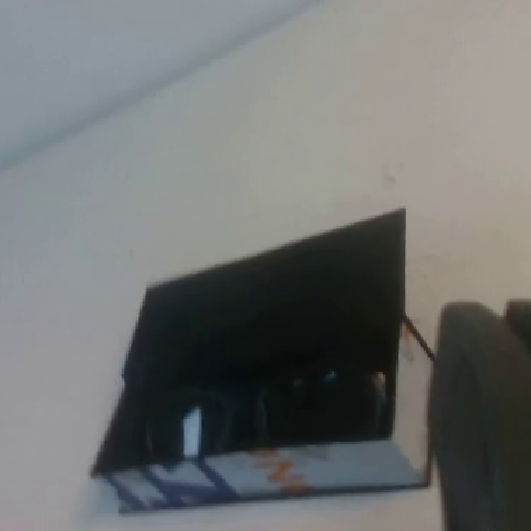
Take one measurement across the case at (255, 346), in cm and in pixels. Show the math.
Real size ≈ 12.5 cm
Endpoints: (248, 259), (269, 497)
Apparent size = √((269 - 248)² + (497 - 259)²) = 239 px
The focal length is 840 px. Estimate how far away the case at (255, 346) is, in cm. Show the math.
Depth = focal length × real size / apparent size = 840 × 12.5 / 239 = 43.9 cm
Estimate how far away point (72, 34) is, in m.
0.826
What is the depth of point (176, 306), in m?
0.474
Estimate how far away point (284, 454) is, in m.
0.369
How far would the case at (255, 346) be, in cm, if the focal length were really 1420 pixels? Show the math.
Depth = focal length × real size / apparent size = 1420 × 12.5 / 239 = 74.3 cm
